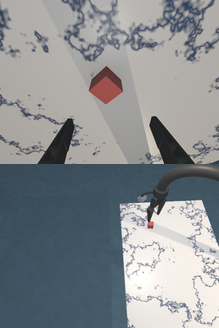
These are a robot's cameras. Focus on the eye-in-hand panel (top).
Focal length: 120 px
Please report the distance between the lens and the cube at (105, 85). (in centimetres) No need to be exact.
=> It's about 15 centimetres away.
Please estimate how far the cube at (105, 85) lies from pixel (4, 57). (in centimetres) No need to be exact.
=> They're about 15 centimetres apart.
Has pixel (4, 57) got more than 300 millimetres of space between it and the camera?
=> No
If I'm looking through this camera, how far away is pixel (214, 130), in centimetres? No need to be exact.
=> 24 centimetres from the camera.
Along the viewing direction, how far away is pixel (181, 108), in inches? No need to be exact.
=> The depth is 8 inches.
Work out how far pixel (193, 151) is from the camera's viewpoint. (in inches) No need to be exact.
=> Maybe 11 inches.
